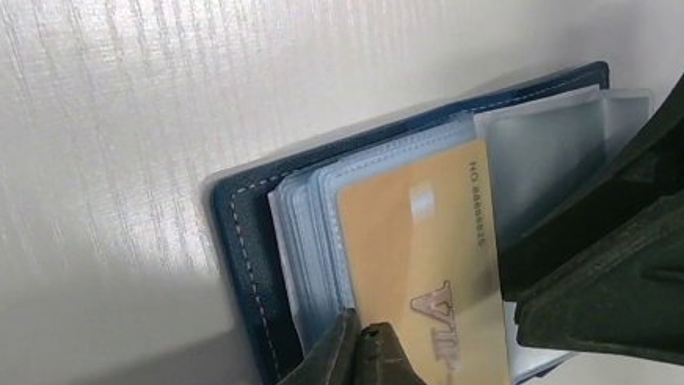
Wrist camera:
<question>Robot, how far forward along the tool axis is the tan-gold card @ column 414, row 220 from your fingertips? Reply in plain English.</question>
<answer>The approach depth from the fingertips to the tan-gold card @ column 414, row 220 is about 2.8 cm.</answer>
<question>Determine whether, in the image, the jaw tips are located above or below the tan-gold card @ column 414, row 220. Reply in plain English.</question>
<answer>In the image, the jaw tips are below the tan-gold card @ column 414, row 220.</answer>
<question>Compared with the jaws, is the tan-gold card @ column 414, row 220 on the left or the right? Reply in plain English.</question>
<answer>Aligning the TCP with the tan-gold card @ column 414, row 220 requires a shift to the right.</answer>
